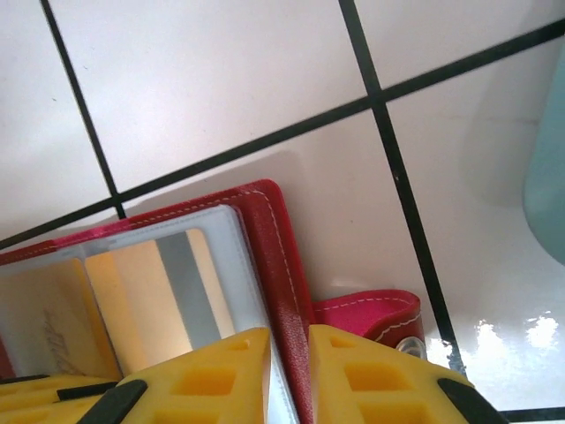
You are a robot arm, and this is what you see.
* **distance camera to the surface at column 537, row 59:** 0.085 m
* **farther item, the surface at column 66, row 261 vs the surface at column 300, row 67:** the surface at column 66, row 261
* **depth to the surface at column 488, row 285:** 0.097 m
